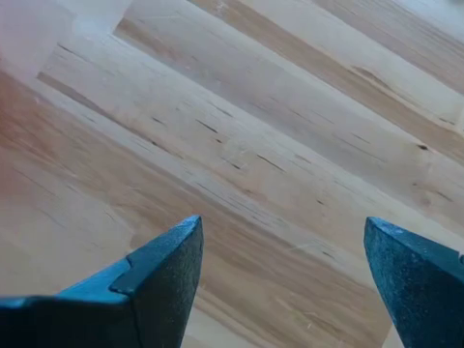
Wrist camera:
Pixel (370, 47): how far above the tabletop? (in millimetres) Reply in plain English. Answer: It's 0 millimetres up.
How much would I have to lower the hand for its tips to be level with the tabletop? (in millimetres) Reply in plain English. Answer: I'd estimate 87 millimetres.
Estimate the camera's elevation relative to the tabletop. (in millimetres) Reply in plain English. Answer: The camera is at 195 millimetres.
